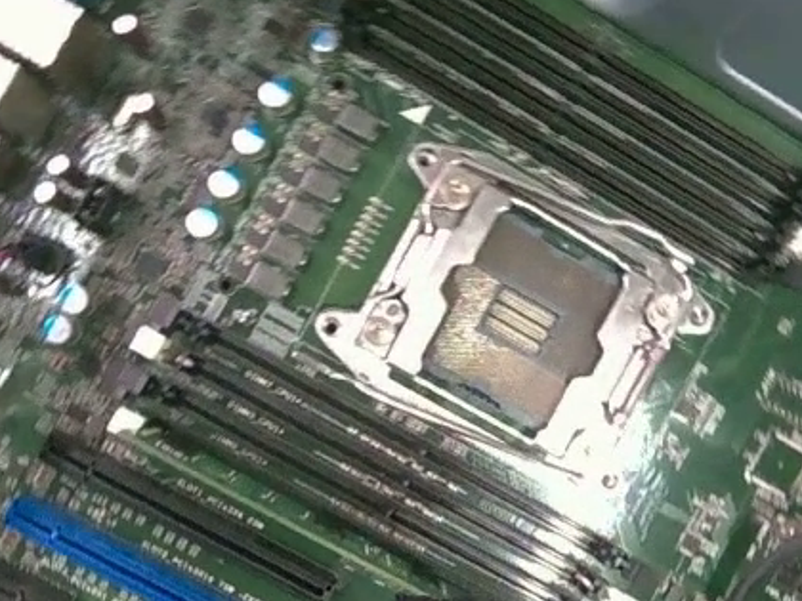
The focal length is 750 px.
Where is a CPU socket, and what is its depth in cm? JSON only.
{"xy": [518, 321], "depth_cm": 22.1}
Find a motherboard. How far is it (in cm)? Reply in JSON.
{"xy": [369, 283], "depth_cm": 21.9}
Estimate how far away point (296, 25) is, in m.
0.22
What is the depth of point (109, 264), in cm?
21.4
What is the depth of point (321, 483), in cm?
21.8
